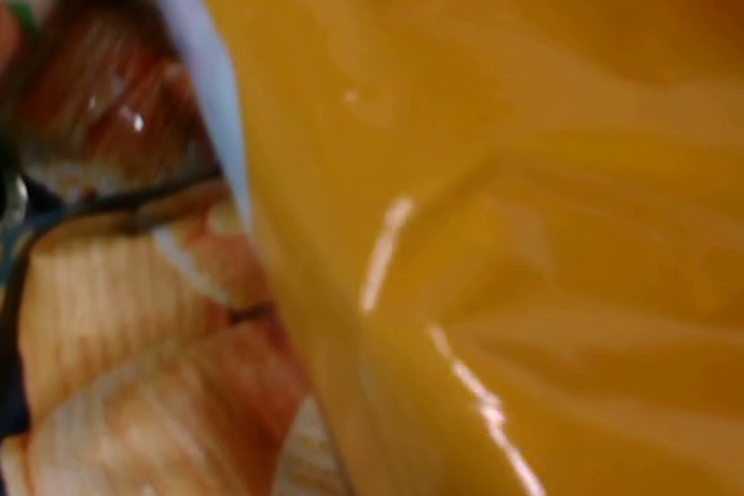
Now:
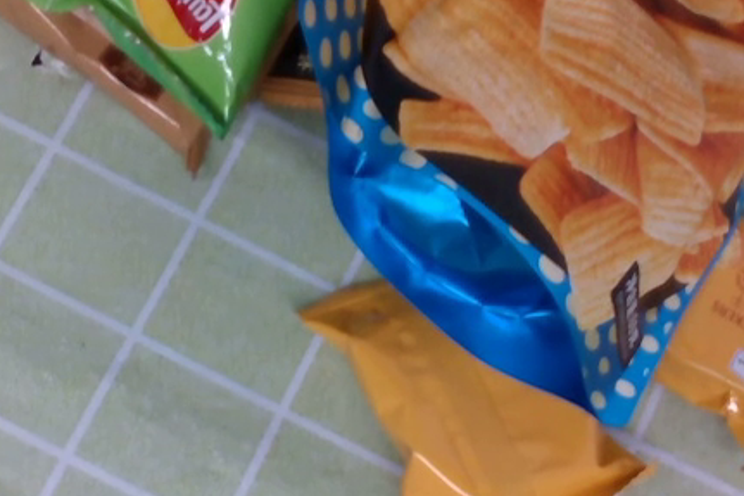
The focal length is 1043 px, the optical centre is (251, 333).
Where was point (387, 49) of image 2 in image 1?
[6, 455]
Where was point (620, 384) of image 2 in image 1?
out of view
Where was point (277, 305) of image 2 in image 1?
out of view
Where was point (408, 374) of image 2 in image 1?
out of view
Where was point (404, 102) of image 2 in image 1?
out of view
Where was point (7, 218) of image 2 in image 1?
out of view
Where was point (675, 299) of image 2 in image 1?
out of view
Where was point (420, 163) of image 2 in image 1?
out of view
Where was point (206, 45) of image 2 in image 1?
out of view
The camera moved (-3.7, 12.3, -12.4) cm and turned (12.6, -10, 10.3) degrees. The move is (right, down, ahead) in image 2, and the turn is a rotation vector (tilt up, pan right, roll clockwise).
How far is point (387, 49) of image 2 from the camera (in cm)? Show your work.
Same point in image 1: (6, 455)
Lens distortion: small
Without the rotation = (6, 455) rotated by (-12.6, 10, -10.3) degrees = (231, 719)
Shift in y = 719 − 49 = 670 px
Pixels from centre = 719 − 333 = 386 px
Depth = (focal length × move down − pixels from centre × move ahead) ÷ shift = (1043 × 12.3 − 386 × (-12.4)) ÷ 670 = (12828.9 − (-4786.4)) ÷ 670 = 17615.3 ÷ 670 = 26.3 cm
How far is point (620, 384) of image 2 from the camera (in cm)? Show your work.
Same point in image 1: out of view, so can't triangulate
Estimated depth ≈ 26.9 cm
